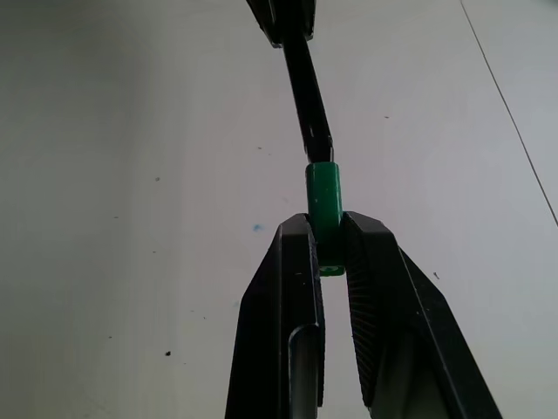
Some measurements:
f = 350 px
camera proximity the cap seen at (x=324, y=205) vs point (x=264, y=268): point (x=264, y=268)
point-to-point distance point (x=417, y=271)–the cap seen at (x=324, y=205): 3.4 cm
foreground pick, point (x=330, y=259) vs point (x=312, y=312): point (x=312, y=312)
